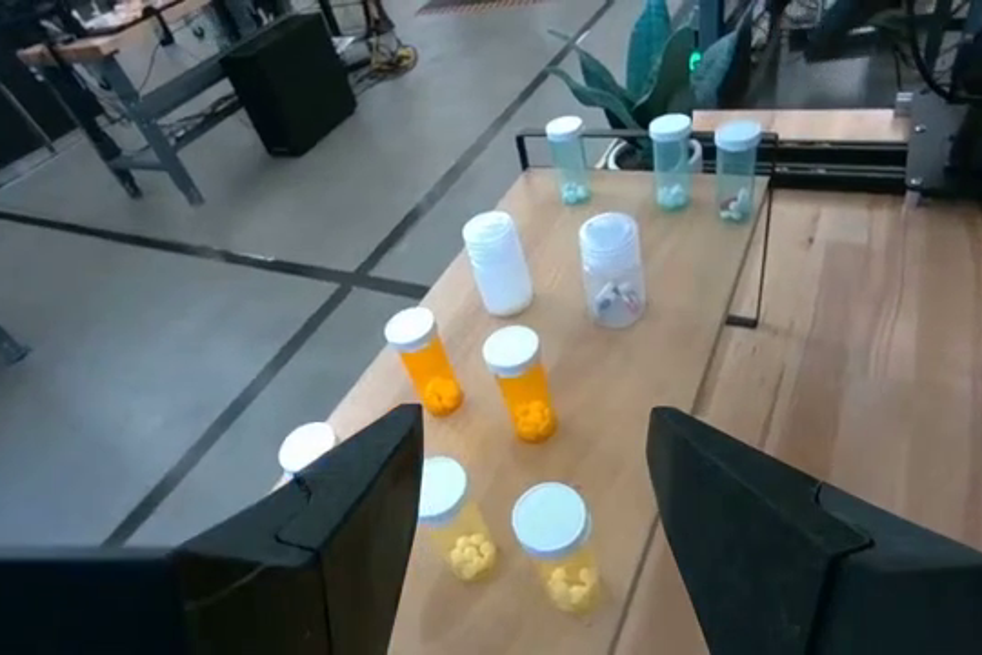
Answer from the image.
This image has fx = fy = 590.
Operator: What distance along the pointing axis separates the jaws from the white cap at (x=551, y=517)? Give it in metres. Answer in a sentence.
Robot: In the pointing direction, the distance still to close between the jaws and the white cap at (x=551, y=517) is 0.073m.
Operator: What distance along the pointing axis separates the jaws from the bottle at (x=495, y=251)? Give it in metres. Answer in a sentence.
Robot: In the pointing direction, the distance still to close between the jaws and the bottle at (x=495, y=251) is 0.255m.
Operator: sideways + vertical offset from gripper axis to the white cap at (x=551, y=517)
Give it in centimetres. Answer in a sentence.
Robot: In the gripper's frame, pointing the fingers straight at the white cap at (x=551, y=517) calls for a shift of 1.0cm to the right and 7.4cm down.
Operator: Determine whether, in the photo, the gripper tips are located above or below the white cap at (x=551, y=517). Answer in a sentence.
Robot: The gripper tips appear above the white cap at (x=551, y=517) in the photo.
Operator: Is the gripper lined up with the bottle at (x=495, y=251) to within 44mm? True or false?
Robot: true
